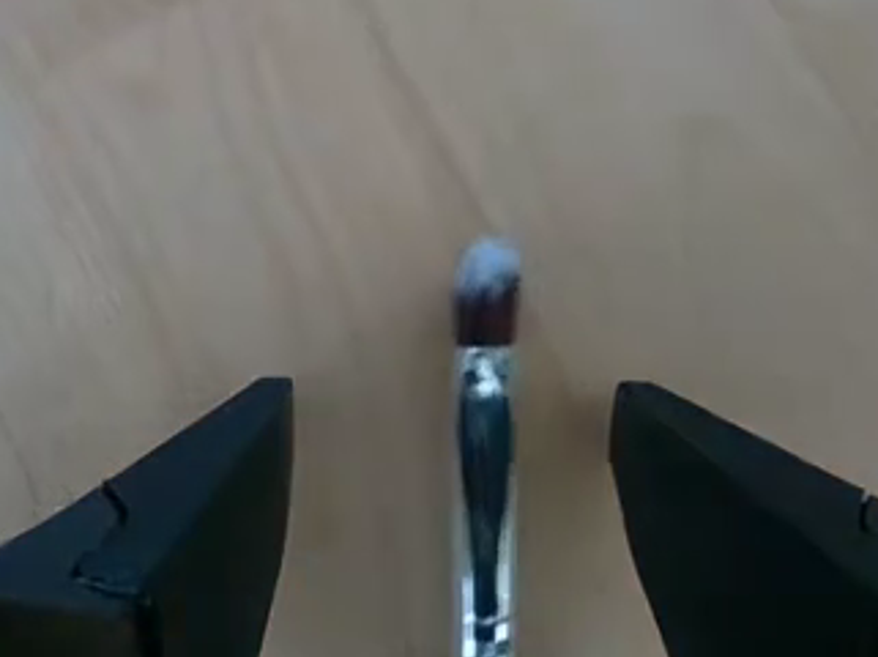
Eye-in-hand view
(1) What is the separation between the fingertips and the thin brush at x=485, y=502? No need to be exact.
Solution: 0.01m
